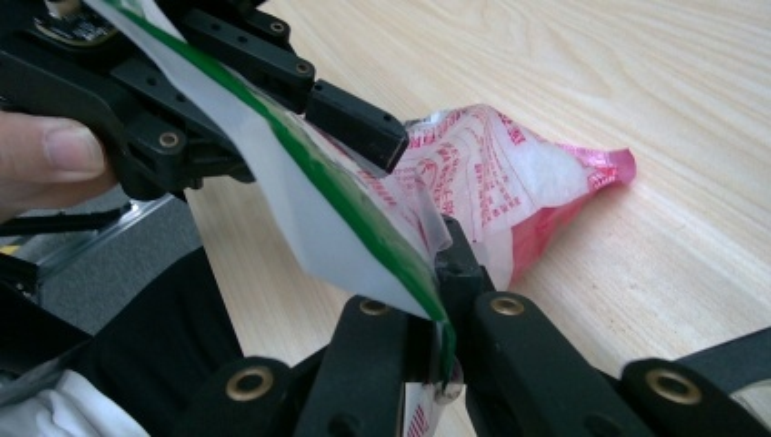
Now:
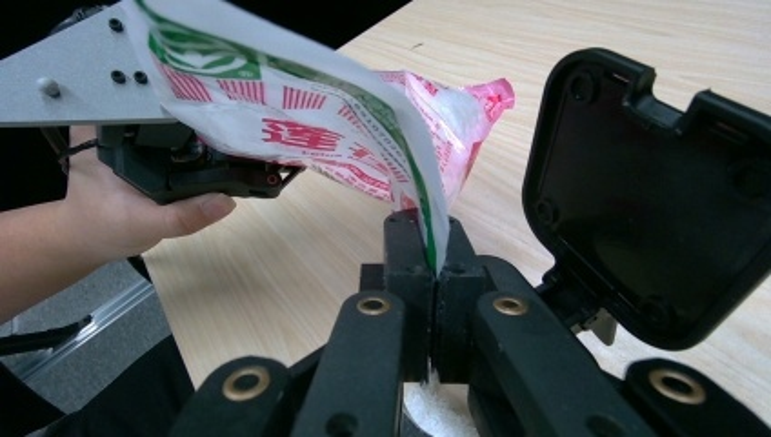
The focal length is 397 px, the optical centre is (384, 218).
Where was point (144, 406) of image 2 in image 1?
[184, 335]
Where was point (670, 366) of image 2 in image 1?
on the gripper
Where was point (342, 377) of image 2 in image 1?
on the gripper
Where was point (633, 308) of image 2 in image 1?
out of view
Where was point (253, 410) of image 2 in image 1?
on the gripper
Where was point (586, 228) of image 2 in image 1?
out of view
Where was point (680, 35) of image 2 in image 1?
out of view
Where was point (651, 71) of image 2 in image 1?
out of view
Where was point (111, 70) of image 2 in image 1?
out of view
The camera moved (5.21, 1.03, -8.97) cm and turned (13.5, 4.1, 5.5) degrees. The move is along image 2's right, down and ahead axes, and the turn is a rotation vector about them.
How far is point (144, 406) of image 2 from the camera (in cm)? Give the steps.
In image 1: (184, 335)
Lens distortion: small
With the camera's turn undone = (184, 335) rotated by (-13.5, -4.1, -5.5) degrees = (140, 479)
Disparity in y = 479 - 406 = 73 px
Pixels from centre = 479 - 218 = 261 px
Depth = (focal length · move down - pixels from centre · move ahead) / disparity = (397 · 1.03 - 261 · (-8.97)) / 73 = (408.91 - (-2341.17)) / 73 = 2750.08 / 73 = 37.7 cm
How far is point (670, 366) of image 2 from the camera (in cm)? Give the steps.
In image 1: it moves with the camera, so can't triangulate
Estimated depth ≈ 5.7 cm
